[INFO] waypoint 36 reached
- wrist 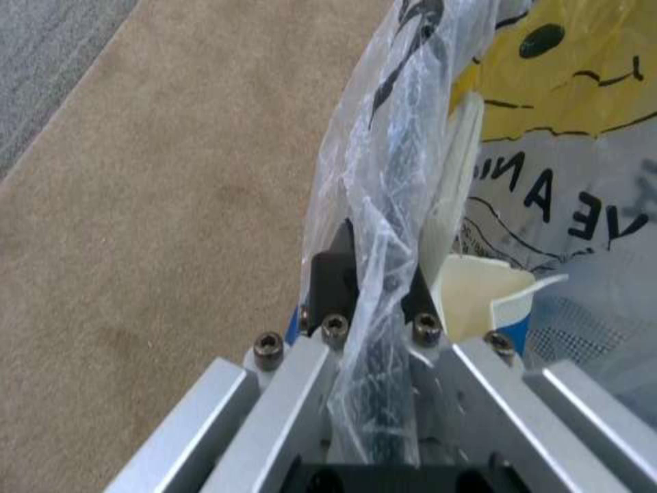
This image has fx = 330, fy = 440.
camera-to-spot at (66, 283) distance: 402 mm.
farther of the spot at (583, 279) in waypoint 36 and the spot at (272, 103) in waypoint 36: The spot at (272, 103) in waypoint 36.
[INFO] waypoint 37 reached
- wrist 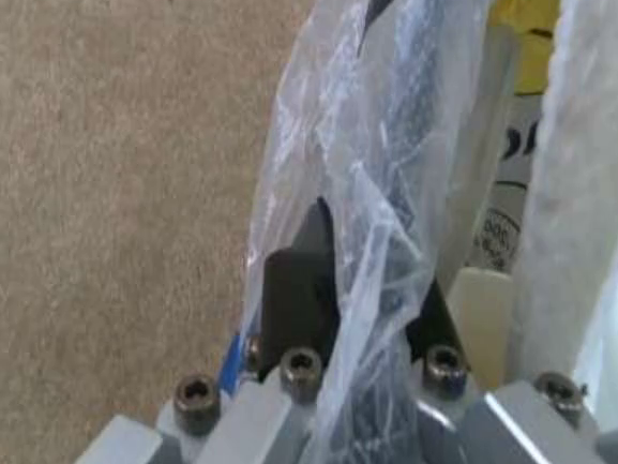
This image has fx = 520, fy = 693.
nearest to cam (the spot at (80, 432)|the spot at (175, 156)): The spot at (80, 432).
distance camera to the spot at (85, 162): 414 mm.
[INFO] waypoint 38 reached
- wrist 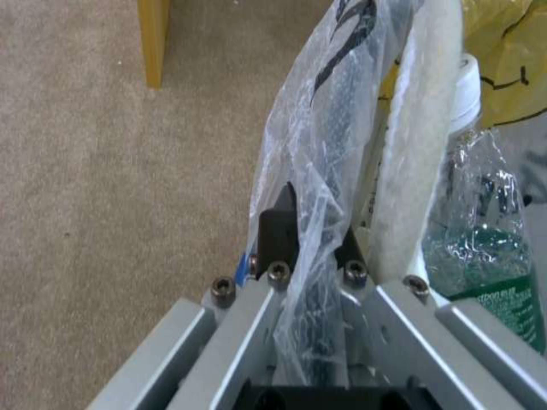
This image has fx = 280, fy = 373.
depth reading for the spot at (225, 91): 584 mm.
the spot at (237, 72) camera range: 620 mm.
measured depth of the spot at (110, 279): 374 mm.
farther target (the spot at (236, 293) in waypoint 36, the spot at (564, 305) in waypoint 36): The spot at (236, 293) in waypoint 36.
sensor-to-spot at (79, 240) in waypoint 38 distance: 386 mm.
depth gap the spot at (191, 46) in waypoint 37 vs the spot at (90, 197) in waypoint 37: 75 mm.
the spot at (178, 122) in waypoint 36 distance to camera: 516 mm.
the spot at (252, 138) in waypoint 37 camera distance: 462 mm.
